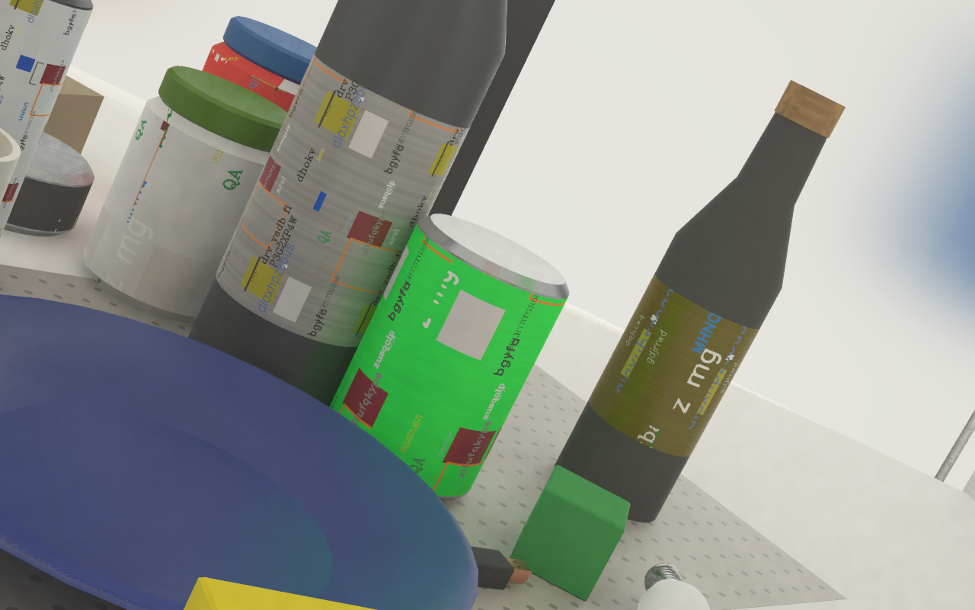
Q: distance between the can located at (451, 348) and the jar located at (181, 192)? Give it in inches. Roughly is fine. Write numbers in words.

Six inches.

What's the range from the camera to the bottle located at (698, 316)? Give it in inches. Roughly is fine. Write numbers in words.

Twenty-eight inches.

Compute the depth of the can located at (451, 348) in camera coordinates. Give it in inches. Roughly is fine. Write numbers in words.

Twenty-four inches.

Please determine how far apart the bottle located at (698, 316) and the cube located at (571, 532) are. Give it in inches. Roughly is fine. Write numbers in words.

Six inches.

